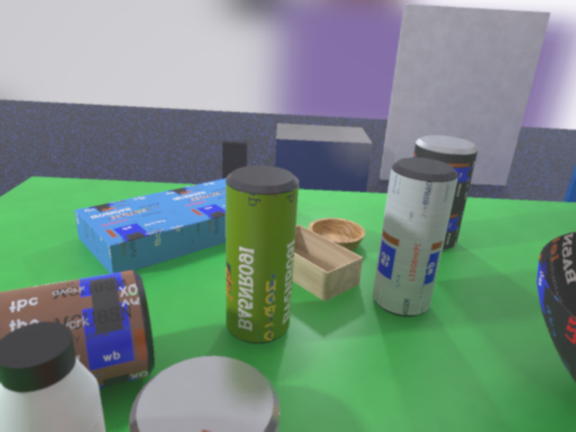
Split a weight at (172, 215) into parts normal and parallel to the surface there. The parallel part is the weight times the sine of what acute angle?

0°

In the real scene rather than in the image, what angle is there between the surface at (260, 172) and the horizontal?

0°

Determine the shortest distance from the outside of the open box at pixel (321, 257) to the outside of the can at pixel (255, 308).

0.045 meters

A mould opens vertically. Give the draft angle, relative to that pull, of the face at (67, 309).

63°

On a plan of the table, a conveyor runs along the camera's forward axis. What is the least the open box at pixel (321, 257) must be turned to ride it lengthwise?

43°

